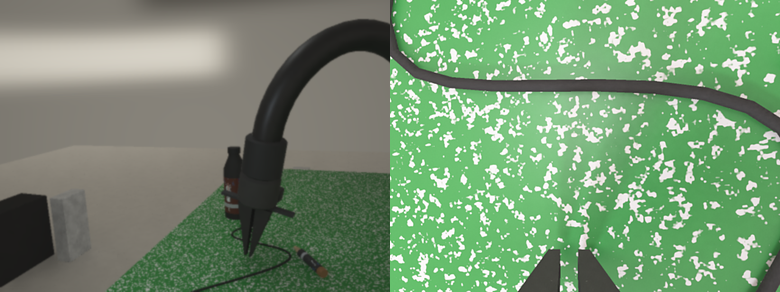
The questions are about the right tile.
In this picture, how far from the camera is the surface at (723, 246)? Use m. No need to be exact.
The z-distance from the camera to the surface at (723, 246) is 0.10 m.

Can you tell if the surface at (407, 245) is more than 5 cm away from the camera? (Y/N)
Y

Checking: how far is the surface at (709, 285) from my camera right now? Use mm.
Measured from the camera, the surface at (709, 285) is 102 mm away.

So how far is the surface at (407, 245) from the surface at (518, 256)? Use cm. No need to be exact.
The surface at (518, 256) lies at a distance from the surface at (407, 245) of about 5 cm.

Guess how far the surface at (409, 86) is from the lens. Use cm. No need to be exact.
Seen from the camera, the surface at (409, 86) lies at a depth of 11 cm.

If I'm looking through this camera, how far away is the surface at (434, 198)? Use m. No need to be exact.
Measured from the camera, the surface at (434, 198) is 0.11 m away.

